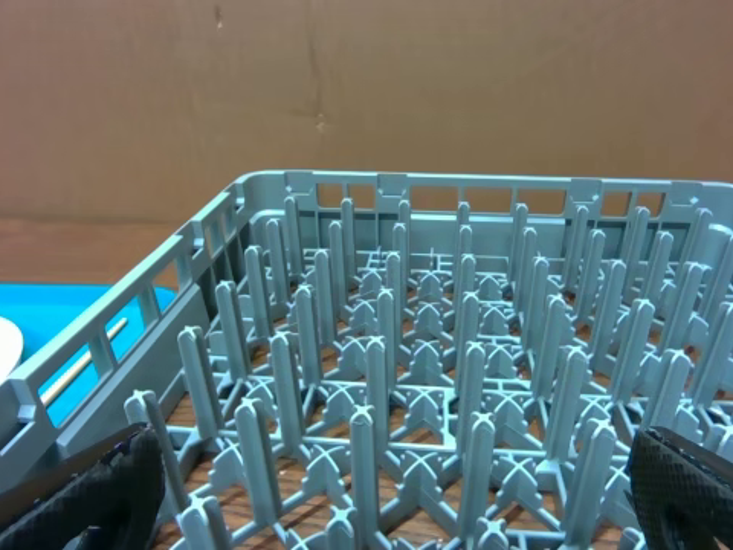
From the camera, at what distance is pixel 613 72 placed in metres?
0.504

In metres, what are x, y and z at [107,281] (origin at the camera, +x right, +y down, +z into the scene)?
(-0.267, 0.007, 0.527)

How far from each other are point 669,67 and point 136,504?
59.8 cm

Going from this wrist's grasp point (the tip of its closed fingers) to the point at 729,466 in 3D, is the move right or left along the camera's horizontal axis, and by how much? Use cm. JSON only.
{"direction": "right", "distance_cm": 4.9}

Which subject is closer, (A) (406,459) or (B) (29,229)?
(A) (406,459)

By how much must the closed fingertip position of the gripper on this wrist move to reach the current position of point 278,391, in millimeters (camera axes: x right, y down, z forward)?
(-57, 34, 200)

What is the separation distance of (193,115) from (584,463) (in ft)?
1.800

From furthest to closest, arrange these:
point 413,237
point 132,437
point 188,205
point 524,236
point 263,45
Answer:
point 188,205, point 263,45, point 413,237, point 524,236, point 132,437

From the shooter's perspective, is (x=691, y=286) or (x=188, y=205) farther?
(x=188, y=205)

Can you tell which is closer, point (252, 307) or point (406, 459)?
point (406, 459)

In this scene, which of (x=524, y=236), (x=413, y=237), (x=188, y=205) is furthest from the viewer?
(x=188, y=205)

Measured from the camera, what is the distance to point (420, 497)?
0.879 ft

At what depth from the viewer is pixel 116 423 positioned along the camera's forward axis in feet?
0.955

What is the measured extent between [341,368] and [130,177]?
0.427m

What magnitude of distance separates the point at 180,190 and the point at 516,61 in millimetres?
427

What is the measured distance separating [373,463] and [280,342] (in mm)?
88

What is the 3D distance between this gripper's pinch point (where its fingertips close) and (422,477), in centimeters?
18.7

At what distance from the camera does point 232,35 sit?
541 millimetres

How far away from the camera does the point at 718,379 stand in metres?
0.304

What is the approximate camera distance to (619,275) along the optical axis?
35.2cm

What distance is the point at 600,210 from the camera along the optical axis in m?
0.466

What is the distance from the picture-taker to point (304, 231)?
51.4cm

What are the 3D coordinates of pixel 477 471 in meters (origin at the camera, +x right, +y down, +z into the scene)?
(0.050, 0.089, 0.222)

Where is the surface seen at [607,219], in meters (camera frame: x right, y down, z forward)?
(0.228, -0.053, 0.455)

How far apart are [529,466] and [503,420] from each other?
0.031 metres

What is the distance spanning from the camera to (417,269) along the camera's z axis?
0.486m

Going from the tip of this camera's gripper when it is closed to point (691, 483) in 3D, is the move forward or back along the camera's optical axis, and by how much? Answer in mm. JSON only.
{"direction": "back", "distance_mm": 21}
